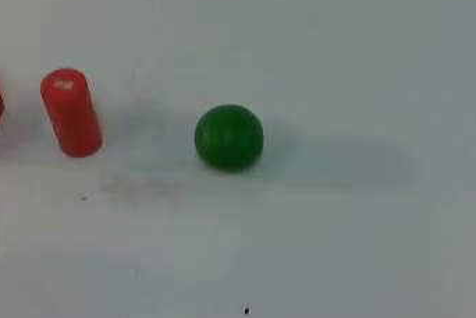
Can I get the width of the green ball? Approximately 4.3 cm.
Report the depth value at the green ball. Approximately 53.0 cm.
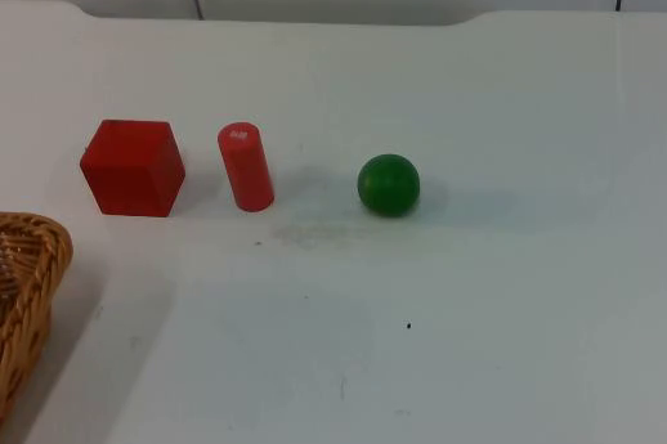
Report the depth value at the red cube. Approximately 53.9 cm.
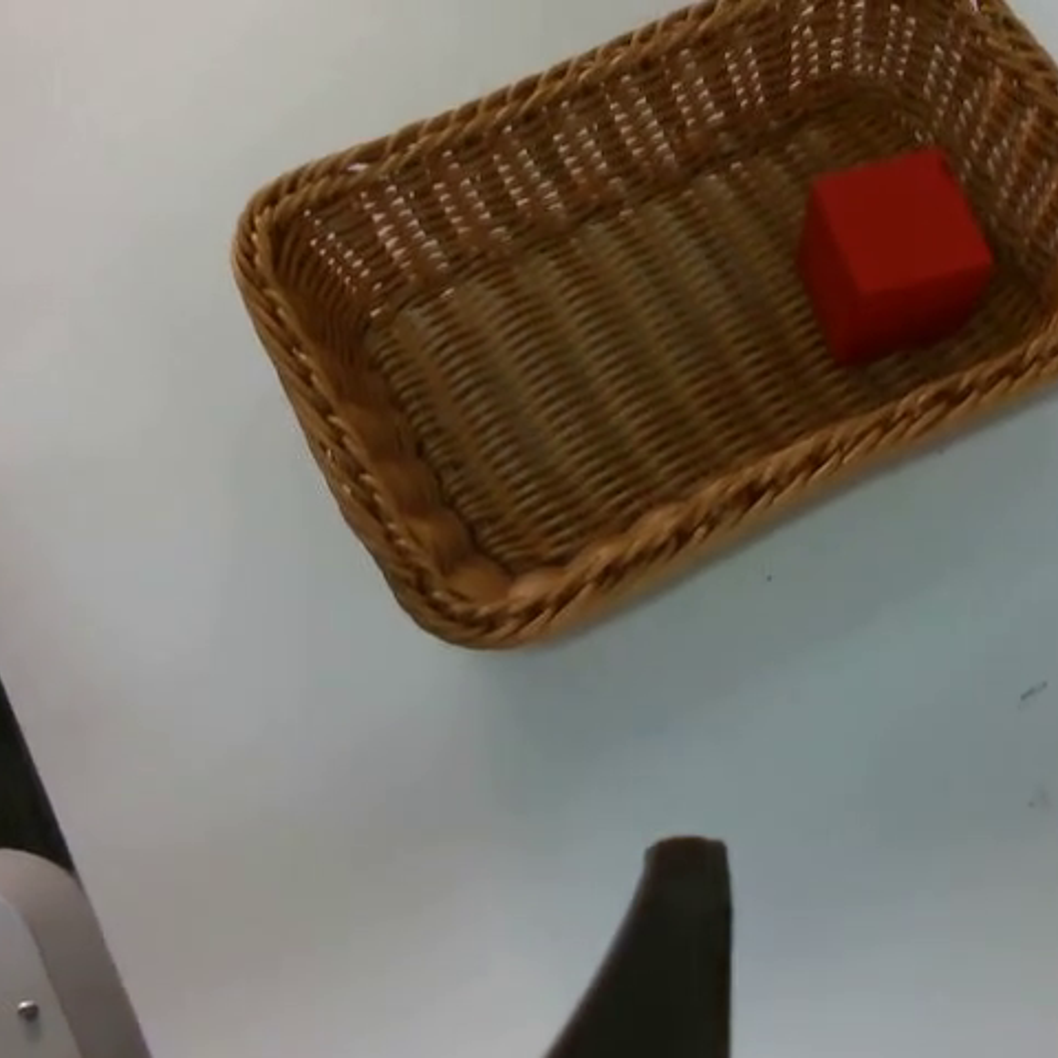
Report the depth value at the brown wicker basket. Approximately 51.4 cm.
